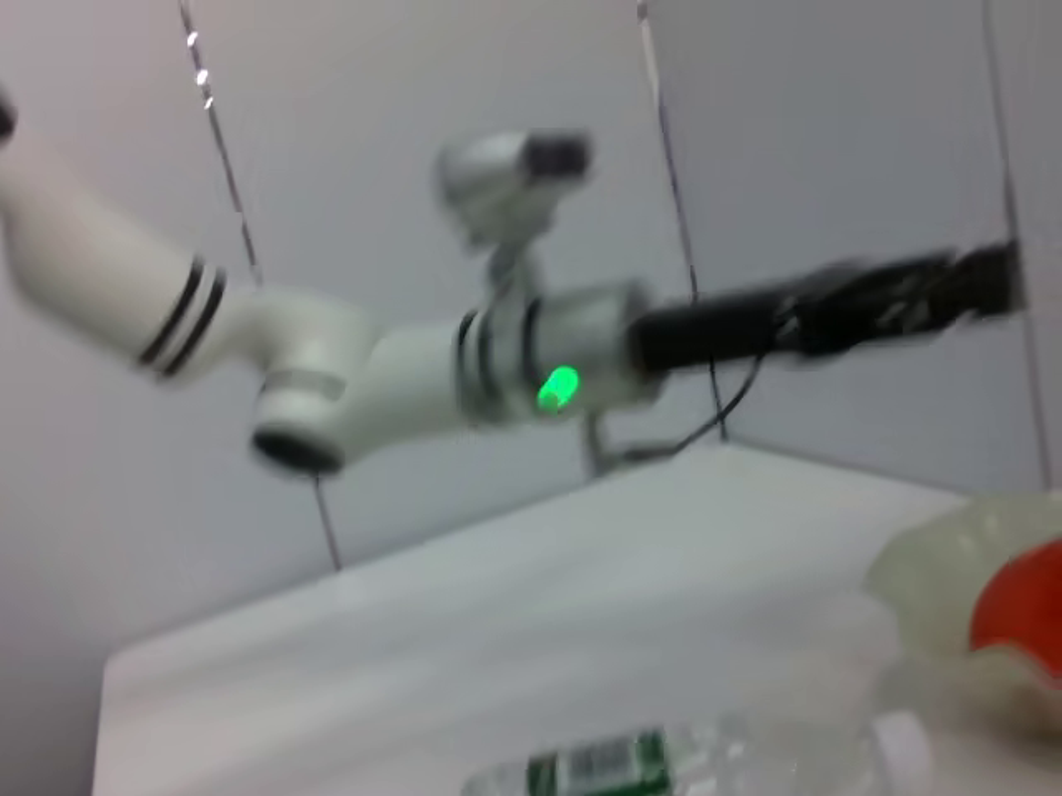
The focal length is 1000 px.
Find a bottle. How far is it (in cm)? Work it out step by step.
Position in the image: (739, 755)
Endpoints: (545, 754), (930, 754)
Apparent size = 930 − 545 = 385 px
Real size ≈ 14.0 cm
Depth = focal length × real size ÷ apparent size = 1000 × 14.0 ÷ 385 = 36.4 cm
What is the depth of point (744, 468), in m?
0.909
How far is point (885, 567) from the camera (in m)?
0.514
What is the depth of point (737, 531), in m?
0.750
